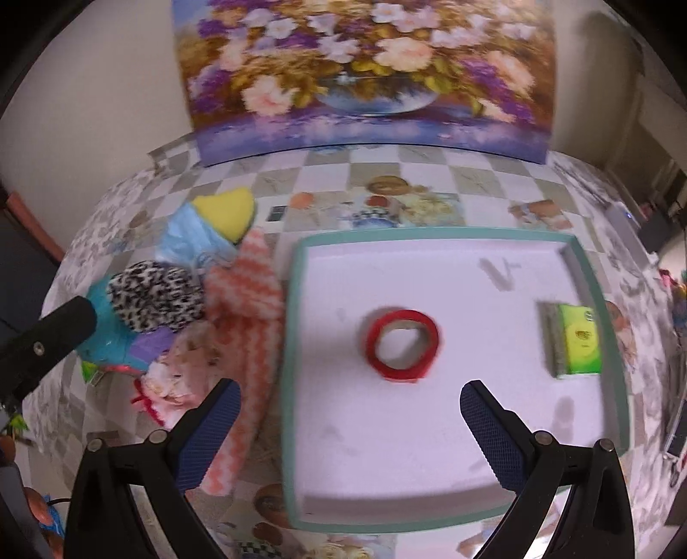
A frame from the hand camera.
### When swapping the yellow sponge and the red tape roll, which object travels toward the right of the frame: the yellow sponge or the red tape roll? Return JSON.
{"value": "the yellow sponge"}

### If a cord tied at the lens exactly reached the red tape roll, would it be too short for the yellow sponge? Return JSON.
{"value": "yes"}

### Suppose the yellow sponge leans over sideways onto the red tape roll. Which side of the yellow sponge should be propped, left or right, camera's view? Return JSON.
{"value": "right"}

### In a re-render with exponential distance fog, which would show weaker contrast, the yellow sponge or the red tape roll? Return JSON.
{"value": "the yellow sponge"}

